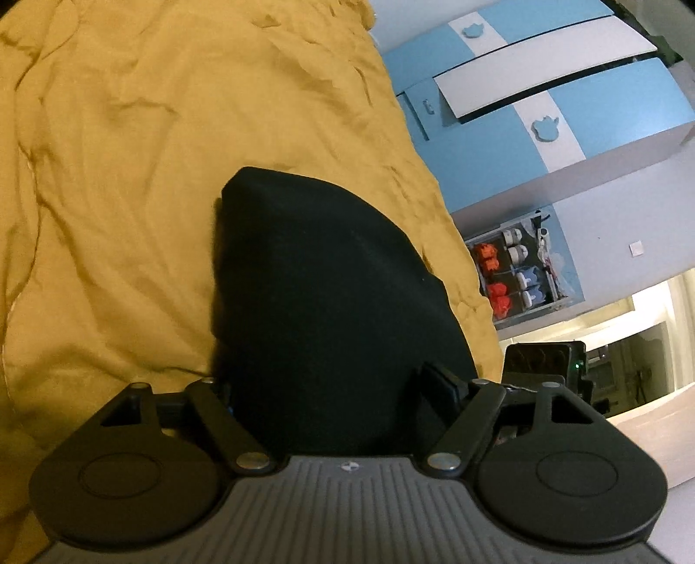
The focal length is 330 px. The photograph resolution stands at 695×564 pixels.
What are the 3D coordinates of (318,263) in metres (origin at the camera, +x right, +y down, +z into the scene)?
(-0.012, -0.009, 0.120)

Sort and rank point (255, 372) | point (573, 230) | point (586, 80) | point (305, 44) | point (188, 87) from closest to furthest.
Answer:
point (255, 372)
point (188, 87)
point (305, 44)
point (586, 80)
point (573, 230)

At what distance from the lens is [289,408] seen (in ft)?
0.315

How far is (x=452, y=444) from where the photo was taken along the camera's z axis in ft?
0.215

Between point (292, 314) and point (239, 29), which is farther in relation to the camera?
point (239, 29)

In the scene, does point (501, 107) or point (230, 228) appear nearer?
point (230, 228)

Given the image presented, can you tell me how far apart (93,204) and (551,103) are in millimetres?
1751

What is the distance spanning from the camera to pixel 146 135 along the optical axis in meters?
0.102

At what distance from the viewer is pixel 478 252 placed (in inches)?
65.91

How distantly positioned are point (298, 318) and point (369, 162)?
0.230 metres

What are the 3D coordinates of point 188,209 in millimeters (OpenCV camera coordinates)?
(-64, -31, 114)

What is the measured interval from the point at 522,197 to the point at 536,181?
0.161 metres

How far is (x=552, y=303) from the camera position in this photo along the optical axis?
1.469m

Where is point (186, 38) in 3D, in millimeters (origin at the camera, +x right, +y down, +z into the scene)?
(-97, -148, 130)

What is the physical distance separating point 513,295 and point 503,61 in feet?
4.279

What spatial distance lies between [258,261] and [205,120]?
0.086m

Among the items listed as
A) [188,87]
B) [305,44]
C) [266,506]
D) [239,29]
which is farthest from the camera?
[305,44]

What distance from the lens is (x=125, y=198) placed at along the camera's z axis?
9.1 cm

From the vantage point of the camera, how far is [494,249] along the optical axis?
163.4 centimetres

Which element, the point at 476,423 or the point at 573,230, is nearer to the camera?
the point at 476,423

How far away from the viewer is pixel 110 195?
8.5cm

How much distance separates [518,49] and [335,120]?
1795 mm

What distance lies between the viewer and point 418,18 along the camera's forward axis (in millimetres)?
1482
